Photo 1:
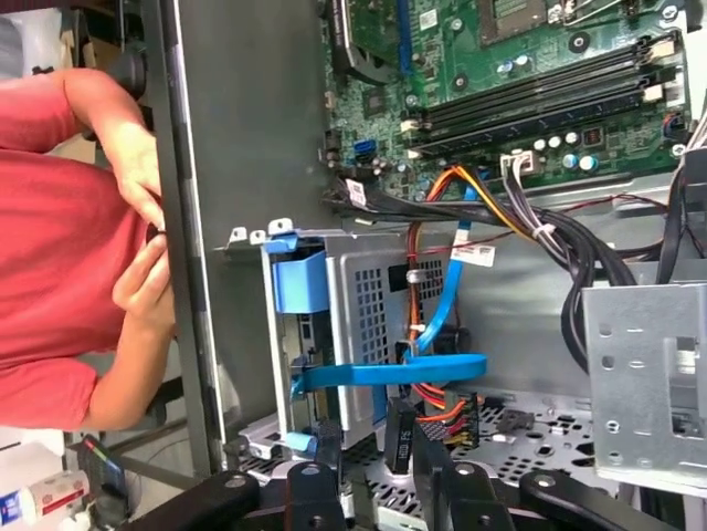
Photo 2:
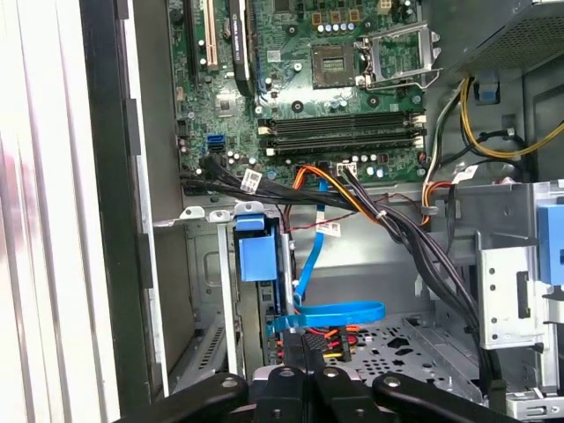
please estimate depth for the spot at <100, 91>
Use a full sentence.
The depth of the spot at <100, 91> is 7.5 inches.

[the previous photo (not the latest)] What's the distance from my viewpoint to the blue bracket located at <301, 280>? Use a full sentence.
The image puts the blue bracket located at <301, 280> at a depth of 8.6 inches.

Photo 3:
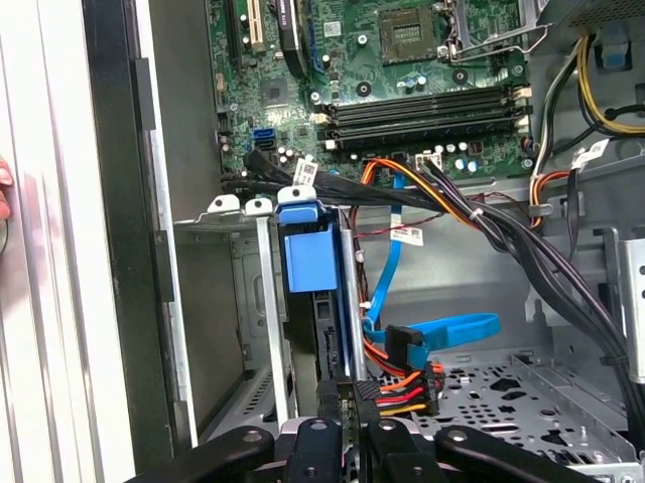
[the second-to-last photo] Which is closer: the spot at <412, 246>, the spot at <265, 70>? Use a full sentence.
Between the spot at <412, 246> and the spot at <265, 70>, the one more in the foreground is the spot at <412, 246>.

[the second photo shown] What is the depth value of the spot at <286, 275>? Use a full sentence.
The range from the camera to the spot at <286, 275> is 8.7 inches.

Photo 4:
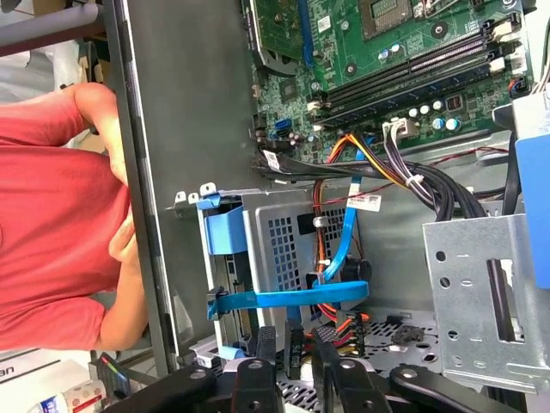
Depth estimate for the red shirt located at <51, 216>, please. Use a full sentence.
The range from the camera to the red shirt located at <51, 216> is 26.6 inches.

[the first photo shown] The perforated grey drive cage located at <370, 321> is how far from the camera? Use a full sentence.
The distance between the lens and the perforated grey drive cage located at <370, 321> is 9.6 inches.

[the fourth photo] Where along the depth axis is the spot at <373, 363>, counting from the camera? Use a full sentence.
The range from the camera to the spot at <373, 363> is 9.4 inches.

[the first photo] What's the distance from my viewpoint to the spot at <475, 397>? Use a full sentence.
The camera depth at the spot at <475, 397> is 7.6 inches.

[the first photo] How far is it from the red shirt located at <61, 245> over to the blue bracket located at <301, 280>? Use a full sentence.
The red shirt located at <61, 245> and the blue bracket located at <301, 280> are 24.4 inches apart.

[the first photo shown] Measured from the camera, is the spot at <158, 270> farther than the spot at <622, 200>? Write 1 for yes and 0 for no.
1

